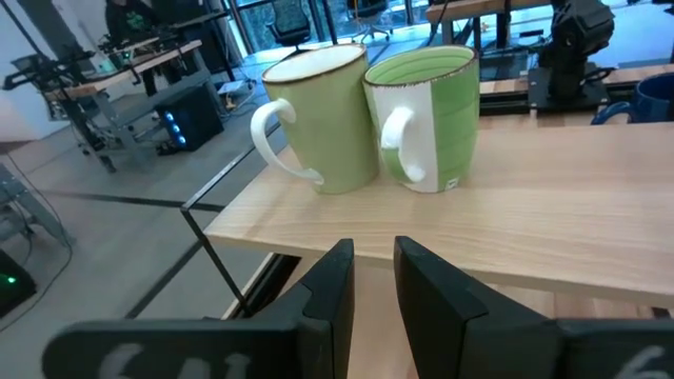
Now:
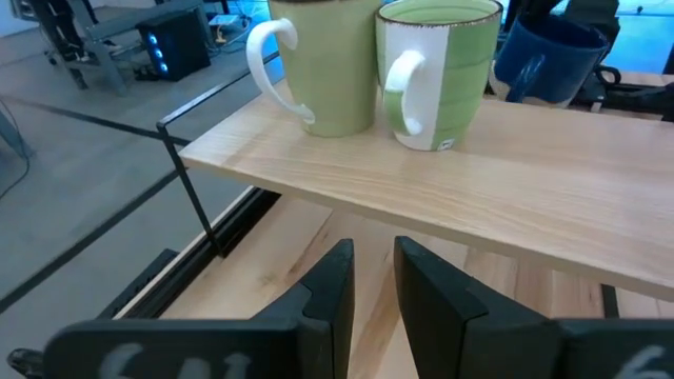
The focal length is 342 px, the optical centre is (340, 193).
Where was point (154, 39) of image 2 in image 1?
[170, 116]
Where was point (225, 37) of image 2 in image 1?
[234, 102]
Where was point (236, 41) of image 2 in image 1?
[244, 104]
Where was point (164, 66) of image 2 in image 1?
[182, 139]
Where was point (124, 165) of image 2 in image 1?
[156, 238]
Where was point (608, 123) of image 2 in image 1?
[611, 134]
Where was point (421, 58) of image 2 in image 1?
[410, 113]
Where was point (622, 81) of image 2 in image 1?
[623, 80]
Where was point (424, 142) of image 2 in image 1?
[430, 185]
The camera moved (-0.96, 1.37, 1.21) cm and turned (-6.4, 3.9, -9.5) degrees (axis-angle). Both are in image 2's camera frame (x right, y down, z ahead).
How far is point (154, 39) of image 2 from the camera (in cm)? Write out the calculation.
Same point in image 1: (170, 116)
Lens distortion: small
Without the rotation = (170, 116) rotated by (6.4, -3.9, 9.5) degrees = (153, 40)
Disparity in x = 153 - 154 = -1 px, too small to triangulate
Depth by eye ≈ 287.3 cm
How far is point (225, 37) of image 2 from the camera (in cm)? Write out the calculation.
Same point in image 1: (234, 102)
Lens distortion: small
Without the rotation = (234, 102) rotated by (6.4, -3.9, 9.5) degrees = (224, 38)
Disparity in x = 224 - 225 = -1 px, too small to triangulate
Depth by eye ≈ 397.2 cm
